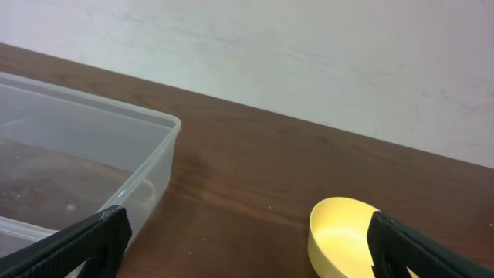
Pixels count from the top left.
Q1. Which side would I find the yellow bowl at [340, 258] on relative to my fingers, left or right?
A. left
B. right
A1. B

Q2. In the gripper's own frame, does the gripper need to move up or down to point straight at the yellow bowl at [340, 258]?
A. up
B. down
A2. B

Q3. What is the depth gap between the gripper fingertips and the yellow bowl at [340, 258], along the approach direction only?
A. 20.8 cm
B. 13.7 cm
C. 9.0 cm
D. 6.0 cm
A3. B

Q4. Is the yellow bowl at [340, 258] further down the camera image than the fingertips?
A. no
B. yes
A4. B

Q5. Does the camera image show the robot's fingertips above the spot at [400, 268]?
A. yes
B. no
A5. A

